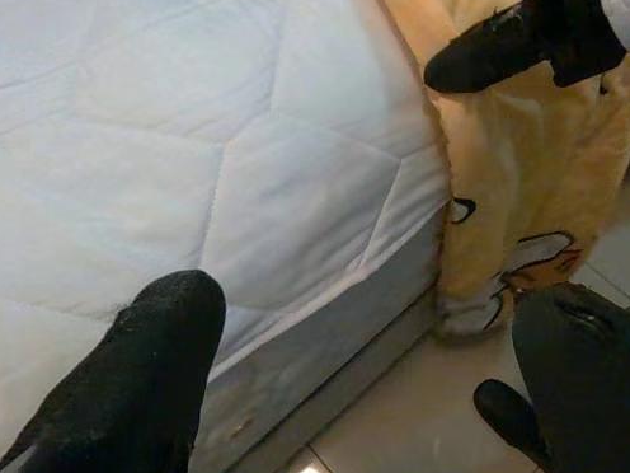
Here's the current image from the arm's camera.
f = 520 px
In terms of distance from the camera, does pixel (42, 0) exceed pixel (415, 280)? Return a boolean.
false
For this photo, is pixel (390, 50) or pixel (338, 449) closer to the camera?
pixel (390, 50)
Depth to pixel (194, 191), please. I need it in mm. Number only.
285
